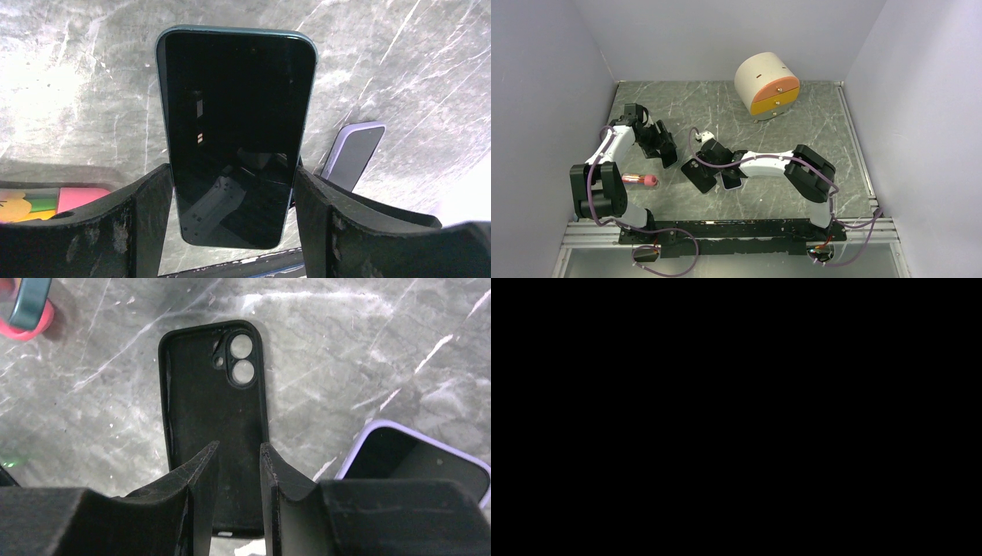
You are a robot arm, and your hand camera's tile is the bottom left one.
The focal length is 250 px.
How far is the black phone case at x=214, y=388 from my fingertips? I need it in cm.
~5 cm
